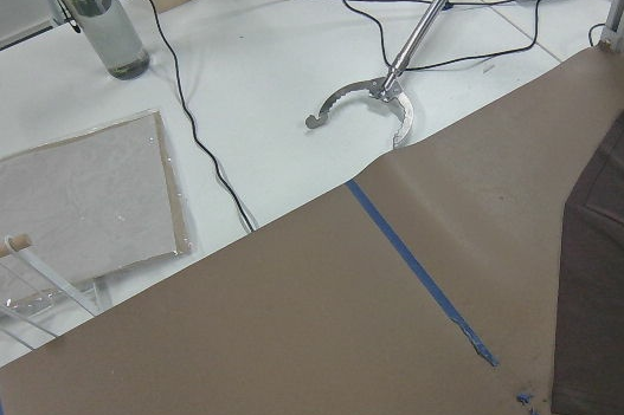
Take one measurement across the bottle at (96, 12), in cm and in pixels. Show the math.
Actual span: about 6.4 cm
Opposite edges: (77, 23), (117, 1)
Span in pixels = sqrt((117 - 77)^2 + (23 - 1)^2) = 46 px
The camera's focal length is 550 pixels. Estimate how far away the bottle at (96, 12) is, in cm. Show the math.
Depth = focal length * actual span / span in pixels = 550 * 6.4 / 46 = 76.5 cm
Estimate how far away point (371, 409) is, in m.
0.48
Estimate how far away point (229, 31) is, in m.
0.94
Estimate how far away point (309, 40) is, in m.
0.91
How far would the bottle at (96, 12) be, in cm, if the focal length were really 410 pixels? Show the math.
Depth = focal length * actual span / span in pixels = 410 * 6.4 / 46 = 57.0 cm
